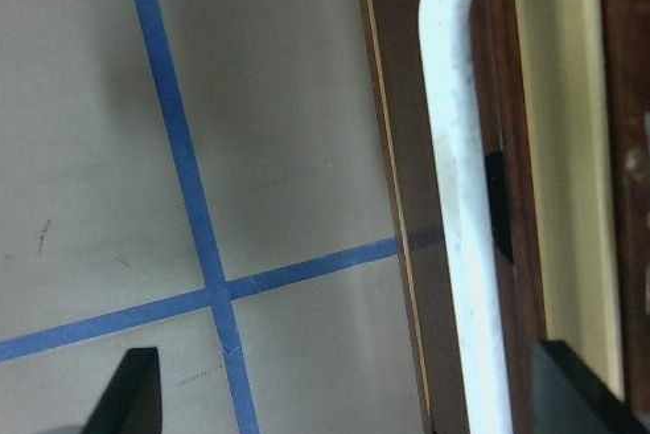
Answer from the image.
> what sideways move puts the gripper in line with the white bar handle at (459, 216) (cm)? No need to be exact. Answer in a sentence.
Lining my fingers up with the white bar handle at (459, 216) takes a sideways move of 3 cm right.
